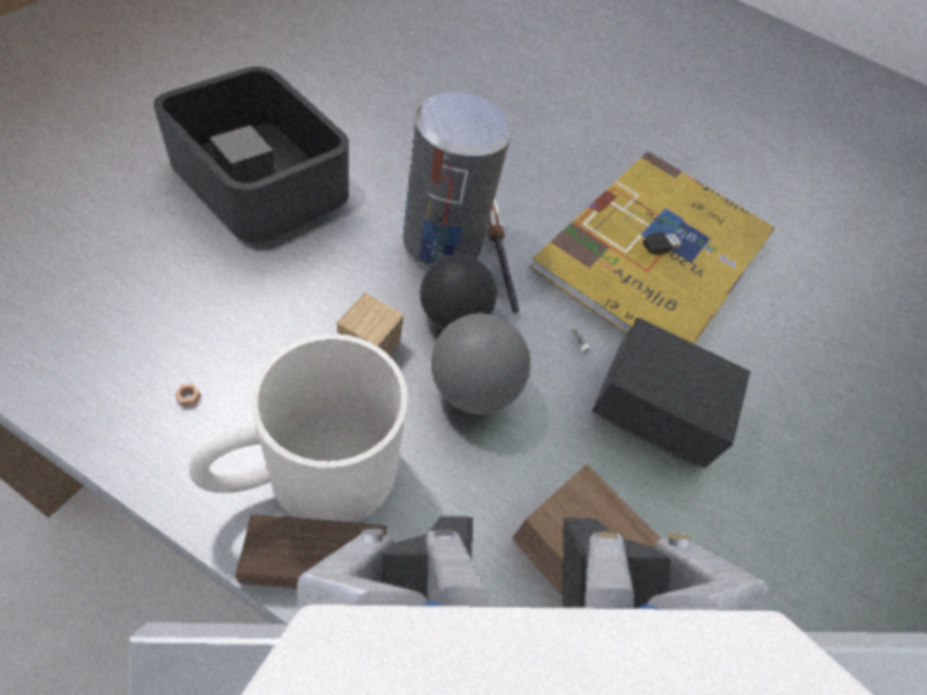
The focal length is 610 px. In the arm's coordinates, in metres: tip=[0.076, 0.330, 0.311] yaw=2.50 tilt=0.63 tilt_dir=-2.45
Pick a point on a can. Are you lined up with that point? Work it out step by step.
Can: pixel (453, 175)
Spot straight below the gripper: (426, 671)
Offset right in the image ≈ -0.010 m, ignoring height (the point only appears right of the landing spot because of the viewpoint)
Offset up in the image ≈ 0.284 m
Image right, in the arm's axes = (cos(yaw), sin(yaw)) = (cos(2.50), sin(2.50)) = (-0.801, 0.598)
Image up, in the arm's axes = (-sin(yaw), cos(yaw)) = (-0.598, -0.801)
Move = offset right × image right + offset up × image up = -0.010 × (-0.801, 0.598) + 0.284 × (-0.598, -0.801) = (-0.162, -0.233) m
Goal = tip + move = (0.076, 0.330) + (-0.162, -0.233) = (-0.086, 0.097) m
Length of the move = √((-0.162)² + (-0.233)²) = 0.284 m
Lined up (within 0.02 m)? 0.284 ≥ 0.02, so no
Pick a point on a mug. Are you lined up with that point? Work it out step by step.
Mug: pixel (318, 421)
Spot straight below the gripper: (426, 671)
Offset right in the image ≈ -0.079 m
Offset up in the image ≈ 0.141 m
Image right, in the arm's axes = (cos(yaw), sin(yaw)) = (cos(2.50), sin(2.50)) = (-0.801, 0.598)
Image up, in the arm's axes = (-sin(yaw), cos(yaw)) = (-0.598, -0.801)
Move = offset right × image right + offset up × image up = -0.079 × (-0.801, 0.598) + 0.141 × (-0.598, -0.801) = (-0.021, -0.160) m
Goal = tip + move = (0.076, 0.330) + (-0.021, -0.160) = (0.055, 0.170) m
Length of the move = √((-0.021)² + (-0.160)²) = 0.161 m
Lined up (within 0.02 m)? 0.161 ≥ 0.02, so no
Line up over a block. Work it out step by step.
Block: pixel (290, 547)
Spot straight below the gripper: (426, 671)
Offset right in the image ≈ -0.079 m
Offset up in the image ≈ 0.056 m
Image right, in the arm's axes = (cos(yaw), sin(yaw)) = (cos(2.50), sin(2.50)) = (-0.801, 0.598)
Image up, in the arm's axes = (-sin(yaw), cos(yaw)) = (-0.598, -0.801)
Move = offset right × image right + offset up × image up = -0.079 × (-0.801, 0.598) + 0.056 × (-0.598, -0.801) = (0.030, -0.092) m
Goal = tip + move = (0.076, 0.330) + (0.030, -0.092) = (0.106, 0.238) m
Length of the move = √(0.030² + (-0.092)²) = 0.097 m
Lined up before the move (within 0.02 m)? 0.097 ≥ 0.02, so no
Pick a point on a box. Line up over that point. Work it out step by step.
Box: pixel (674, 393)
Spot straight below the gripper: (426, 671)
Offset right in the image ≈ 0.154 m
Offset up in the image ≈ 0.168 m
Image right, in the arm's axes = (cos(yaw), sin(yaw)) = (cos(2.50), sin(2.50)) = (-0.801, 0.598)
Image up, in the arm's axes = (-sin(yaw), cos(yaw)) = (-0.598, -0.801)
Move = offset right × image right + offset up × image up = 0.154 × (-0.801, 0.598) + 0.168 × (-0.598, -0.801) = (-0.224, -0.042) m
Goal = tip + move = (0.076, 0.330) + (-0.224, -0.042) = (-0.148, 0.288) m
Length of the move = √((-0.224)² + (-0.042)²) = 0.228 m
Lined up before the move (within 0.02 m)? 0.228 ≥ 0.02, so no
